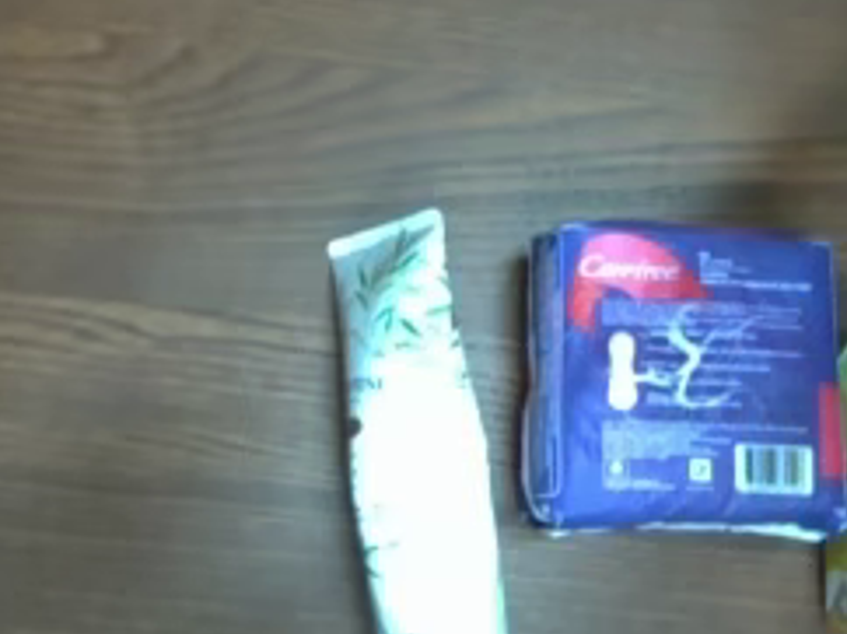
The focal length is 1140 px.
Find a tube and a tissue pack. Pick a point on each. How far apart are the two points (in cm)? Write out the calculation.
Tube: at (411, 404), depth ≈ 44.8 cm
Tissue pack: at (684, 404), depth ≈ 45.7 cm
Gap across the image ≈ 10.9 cm
Depth gap = 45.7 − 44.8 = 0.9 cm
Straight-line distance = √(gap across the image² + depth gap²) = √(10.9² + 0.9²) = 10.9 cm
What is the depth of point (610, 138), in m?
0.544
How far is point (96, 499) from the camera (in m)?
0.469
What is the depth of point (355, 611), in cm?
47.4
